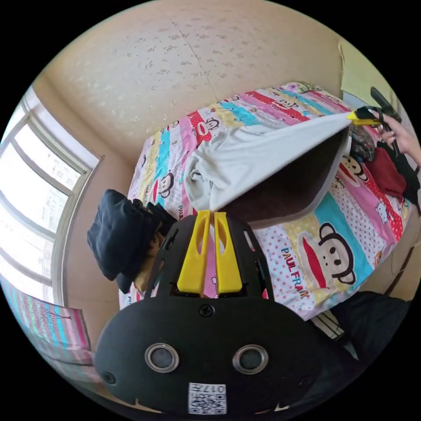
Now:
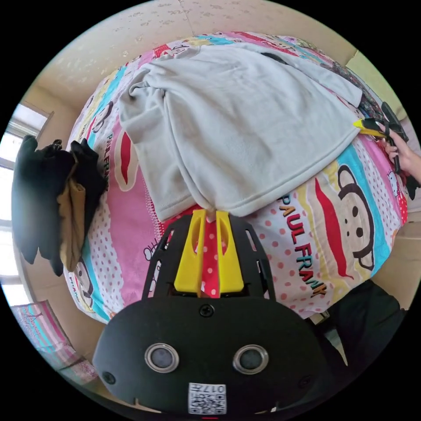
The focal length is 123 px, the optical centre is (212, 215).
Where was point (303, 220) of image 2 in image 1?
[295, 260]
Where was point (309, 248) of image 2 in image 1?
[298, 274]
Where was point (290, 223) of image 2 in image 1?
[288, 262]
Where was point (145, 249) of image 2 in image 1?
[214, 278]
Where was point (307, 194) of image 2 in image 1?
[297, 247]
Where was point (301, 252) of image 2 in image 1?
[294, 276]
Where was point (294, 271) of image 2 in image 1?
[291, 286]
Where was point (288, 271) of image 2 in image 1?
[288, 286]
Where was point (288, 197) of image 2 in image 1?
[287, 249]
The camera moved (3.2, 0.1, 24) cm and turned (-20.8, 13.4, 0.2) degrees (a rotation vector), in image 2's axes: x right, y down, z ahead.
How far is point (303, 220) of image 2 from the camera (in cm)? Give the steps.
Match in image 1: (295, 260)
Lens distortion: too large to triangulate
Estimated depth: about 16.4 cm
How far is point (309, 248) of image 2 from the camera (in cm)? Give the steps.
Match in image 1: (298, 274)
Lens distortion: too large to triangulate
Estimated depth: about 15.3 cm
